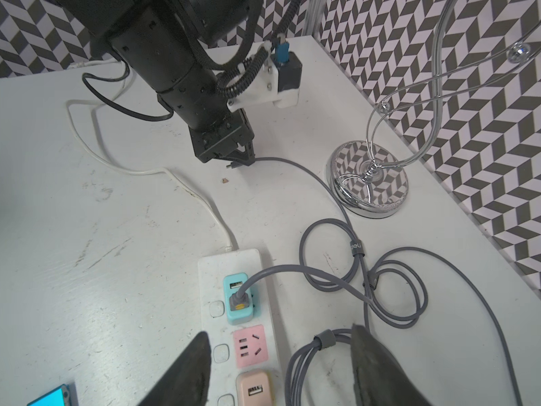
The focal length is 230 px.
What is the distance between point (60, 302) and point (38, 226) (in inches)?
4.08

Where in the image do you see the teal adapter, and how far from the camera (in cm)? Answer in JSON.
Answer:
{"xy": [240, 316], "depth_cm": 23.0}

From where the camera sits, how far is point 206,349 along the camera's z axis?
88mm

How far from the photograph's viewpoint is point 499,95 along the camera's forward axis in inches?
13.78

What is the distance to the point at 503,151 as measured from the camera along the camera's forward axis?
363mm

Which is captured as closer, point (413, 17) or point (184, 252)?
point (184, 252)

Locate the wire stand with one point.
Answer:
[369,186]

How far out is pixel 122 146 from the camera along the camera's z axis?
36.8cm

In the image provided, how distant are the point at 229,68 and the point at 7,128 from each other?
392 millimetres

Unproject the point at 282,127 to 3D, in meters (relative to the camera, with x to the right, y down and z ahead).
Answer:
(0.025, -0.141, 0.466)

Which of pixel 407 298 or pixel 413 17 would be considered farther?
pixel 413 17

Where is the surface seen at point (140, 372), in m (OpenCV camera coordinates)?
(-0.140, 0.171, 0.234)

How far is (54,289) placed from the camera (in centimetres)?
25.5

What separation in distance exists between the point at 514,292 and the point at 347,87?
50.5cm

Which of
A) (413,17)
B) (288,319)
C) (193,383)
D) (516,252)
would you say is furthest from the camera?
(413,17)

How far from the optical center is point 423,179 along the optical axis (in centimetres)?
47.6

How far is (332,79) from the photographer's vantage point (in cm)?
58.7

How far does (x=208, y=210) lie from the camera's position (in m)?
0.327

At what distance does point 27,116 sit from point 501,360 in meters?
0.799
